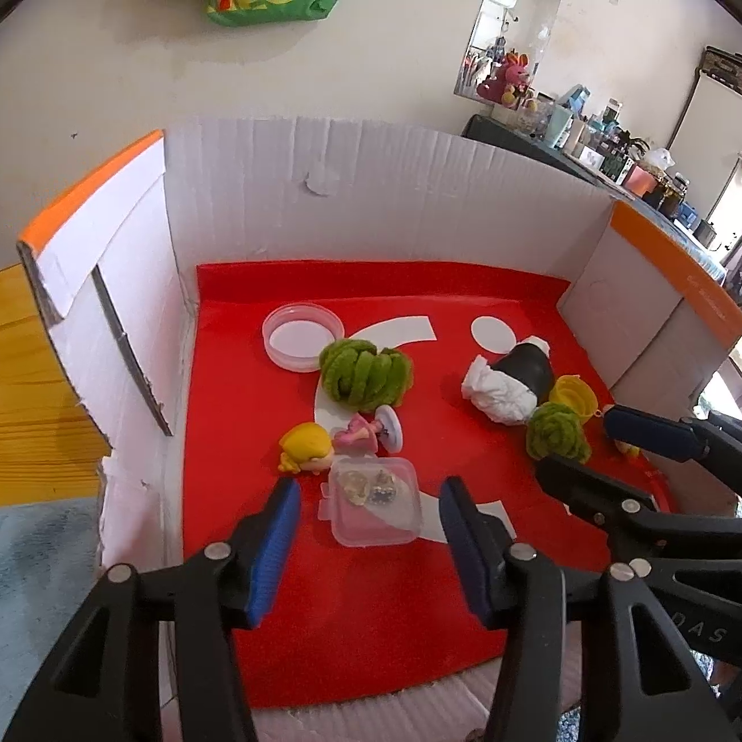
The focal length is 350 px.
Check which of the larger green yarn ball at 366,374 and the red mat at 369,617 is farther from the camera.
The larger green yarn ball
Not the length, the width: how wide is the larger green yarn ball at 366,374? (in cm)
4.1 cm
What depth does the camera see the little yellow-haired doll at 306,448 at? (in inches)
5.0 in
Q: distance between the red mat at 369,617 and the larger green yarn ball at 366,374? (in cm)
9.6 cm
